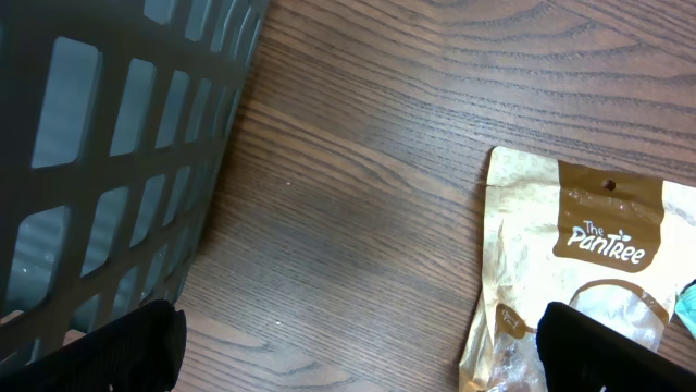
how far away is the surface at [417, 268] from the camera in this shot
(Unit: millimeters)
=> 250 mm
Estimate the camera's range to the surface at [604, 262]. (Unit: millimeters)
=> 226 mm
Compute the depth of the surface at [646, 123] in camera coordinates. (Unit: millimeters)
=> 224 mm
